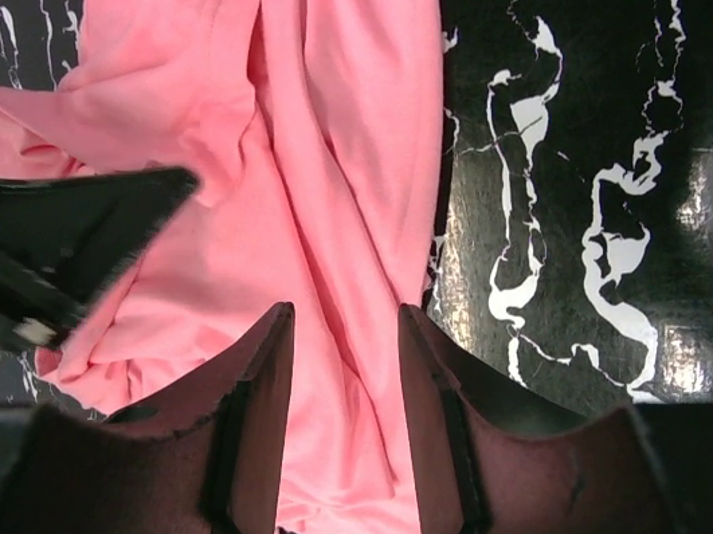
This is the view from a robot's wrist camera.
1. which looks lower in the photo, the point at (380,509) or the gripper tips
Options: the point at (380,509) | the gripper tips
the point at (380,509)
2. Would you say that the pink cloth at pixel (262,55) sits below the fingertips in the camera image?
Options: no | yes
no
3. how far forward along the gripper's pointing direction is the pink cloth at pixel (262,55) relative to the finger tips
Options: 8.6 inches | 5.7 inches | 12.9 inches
5.7 inches
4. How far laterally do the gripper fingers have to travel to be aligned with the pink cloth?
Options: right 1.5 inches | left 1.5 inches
left 1.5 inches
